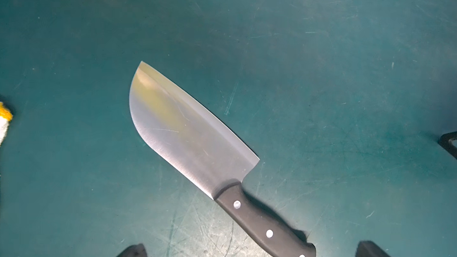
Guess the length of the blade.
Answer:
14.4 cm
